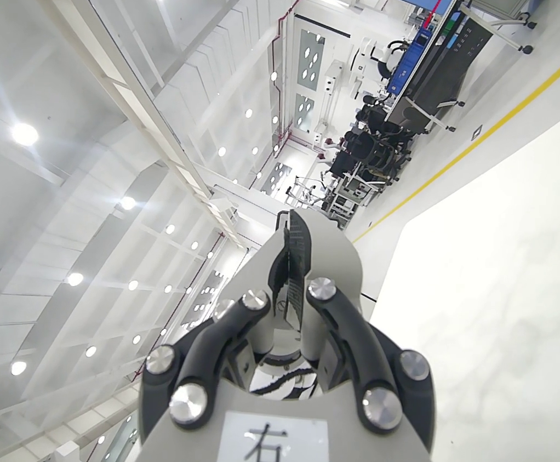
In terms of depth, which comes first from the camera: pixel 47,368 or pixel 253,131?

Pixel 47,368.

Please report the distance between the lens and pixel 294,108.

7.02 m.

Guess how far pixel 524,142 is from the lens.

1.56 m.

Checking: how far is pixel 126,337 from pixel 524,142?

7.19 m.

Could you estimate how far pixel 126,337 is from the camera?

5.83 m.

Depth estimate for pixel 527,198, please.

0.33 m.

